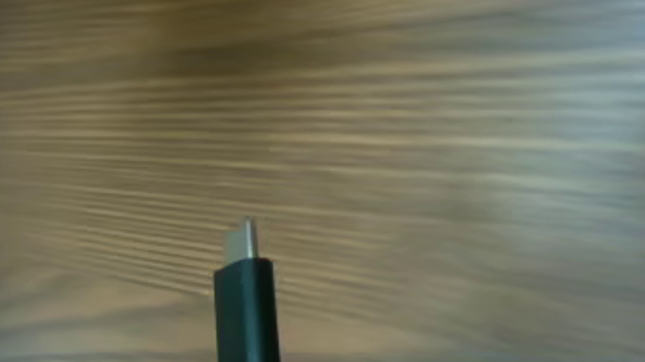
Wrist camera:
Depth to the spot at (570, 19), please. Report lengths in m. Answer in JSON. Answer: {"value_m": 0.161}
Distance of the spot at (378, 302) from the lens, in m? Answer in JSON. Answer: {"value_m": 0.190}
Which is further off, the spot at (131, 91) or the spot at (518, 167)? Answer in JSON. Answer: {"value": "spot at (131, 91)"}
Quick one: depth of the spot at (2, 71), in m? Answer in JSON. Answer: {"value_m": 0.281}
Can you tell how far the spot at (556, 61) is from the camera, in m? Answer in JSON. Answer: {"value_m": 0.162}
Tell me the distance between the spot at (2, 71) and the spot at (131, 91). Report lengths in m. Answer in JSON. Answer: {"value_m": 0.089}
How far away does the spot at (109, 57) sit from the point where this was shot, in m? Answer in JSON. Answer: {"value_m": 0.244}
